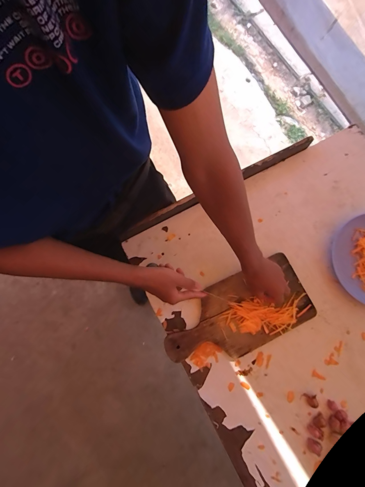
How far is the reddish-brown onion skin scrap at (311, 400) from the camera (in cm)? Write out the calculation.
Edges: (304, 392), (316, 408)
Real size ≈ 4.4 cm
Size in pixels = √((316 − 304)² + (408 − 392)²) = 20 px
Focal length ≈ 260 px
Distance = focal length × real size ÷ size in pixels = 260 × 4.4 ÷ 20 = 57.2 cm
